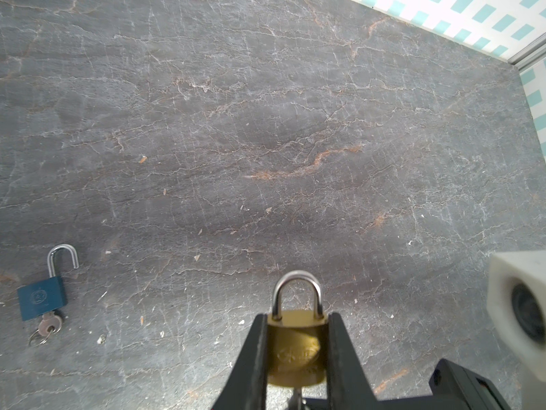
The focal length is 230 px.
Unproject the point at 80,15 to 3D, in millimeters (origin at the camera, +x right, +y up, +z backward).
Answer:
(-216, 201, -274)

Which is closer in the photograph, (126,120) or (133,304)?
(133,304)

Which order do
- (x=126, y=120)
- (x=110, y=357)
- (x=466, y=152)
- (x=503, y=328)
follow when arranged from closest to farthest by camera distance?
(x=503, y=328) < (x=110, y=357) < (x=126, y=120) < (x=466, y=152)

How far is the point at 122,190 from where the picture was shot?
24.3cm

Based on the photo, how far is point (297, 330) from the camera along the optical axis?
8.1 cm

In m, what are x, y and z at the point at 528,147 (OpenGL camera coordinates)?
(0.524, 0.111, -0.418)

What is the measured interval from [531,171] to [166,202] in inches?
25.27

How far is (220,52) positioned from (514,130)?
578 millimetres

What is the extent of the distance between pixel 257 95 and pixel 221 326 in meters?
0.258

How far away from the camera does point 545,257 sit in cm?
7.2

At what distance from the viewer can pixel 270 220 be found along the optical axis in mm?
268

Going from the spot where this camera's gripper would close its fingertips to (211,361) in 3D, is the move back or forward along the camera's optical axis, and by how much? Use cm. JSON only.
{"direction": "forward", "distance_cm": 13.1}

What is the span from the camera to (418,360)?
0.268 m

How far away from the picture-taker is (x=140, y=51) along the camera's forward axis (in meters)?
0.279

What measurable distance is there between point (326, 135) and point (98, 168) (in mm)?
263

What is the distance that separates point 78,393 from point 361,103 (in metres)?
0.434

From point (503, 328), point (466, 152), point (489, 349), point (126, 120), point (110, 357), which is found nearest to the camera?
point (503, 328)

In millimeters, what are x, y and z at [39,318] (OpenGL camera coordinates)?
(-190, -86, -210)

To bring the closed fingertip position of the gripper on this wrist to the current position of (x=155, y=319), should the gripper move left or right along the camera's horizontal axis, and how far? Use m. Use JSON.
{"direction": "left", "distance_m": 0.115}

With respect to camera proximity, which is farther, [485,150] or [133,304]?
[485,150]

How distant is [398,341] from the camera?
0.880 feet

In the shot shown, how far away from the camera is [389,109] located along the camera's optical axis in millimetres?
350

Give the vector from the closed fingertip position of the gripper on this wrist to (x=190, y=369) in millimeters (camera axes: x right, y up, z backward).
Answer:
(-82, -92, -126)

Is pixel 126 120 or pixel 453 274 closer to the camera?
pixel 126 120

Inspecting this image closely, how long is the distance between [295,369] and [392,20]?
546mm

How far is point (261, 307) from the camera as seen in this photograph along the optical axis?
245 millimetres

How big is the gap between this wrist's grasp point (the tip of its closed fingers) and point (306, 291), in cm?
17.2
